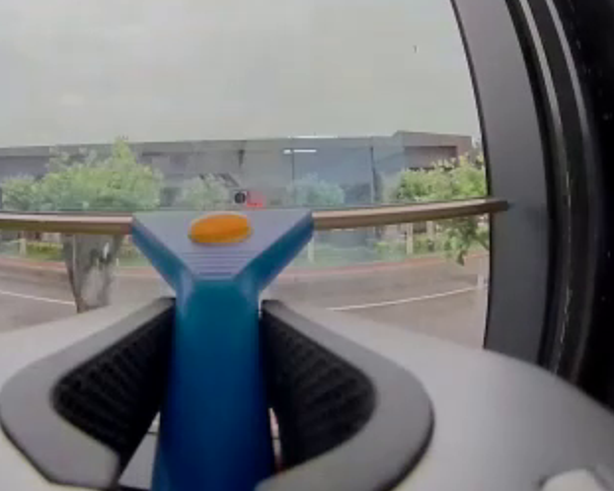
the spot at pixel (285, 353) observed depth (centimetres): 9.3
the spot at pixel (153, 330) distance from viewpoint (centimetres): 8.3
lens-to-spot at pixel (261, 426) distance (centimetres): 9.2
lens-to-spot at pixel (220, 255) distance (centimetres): 10.4
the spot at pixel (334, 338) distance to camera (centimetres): 8.1
